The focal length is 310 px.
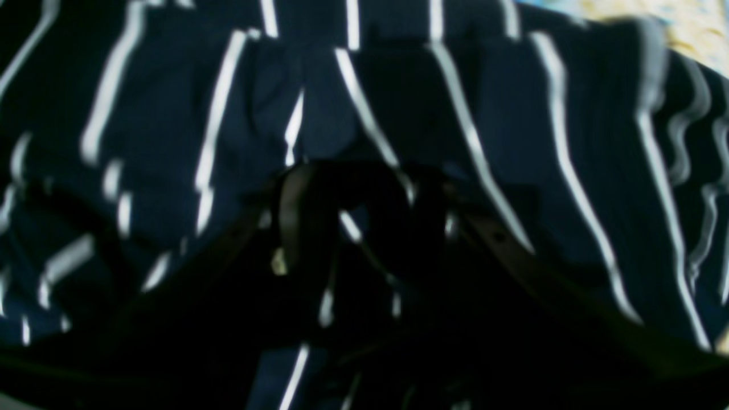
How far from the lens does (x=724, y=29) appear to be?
130 mm

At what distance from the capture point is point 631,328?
5.2cm

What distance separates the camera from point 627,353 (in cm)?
4.7

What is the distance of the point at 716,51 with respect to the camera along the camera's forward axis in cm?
13.2

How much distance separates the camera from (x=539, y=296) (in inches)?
2.37

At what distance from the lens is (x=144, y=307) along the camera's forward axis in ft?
0.189

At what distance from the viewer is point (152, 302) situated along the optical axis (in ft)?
0.193
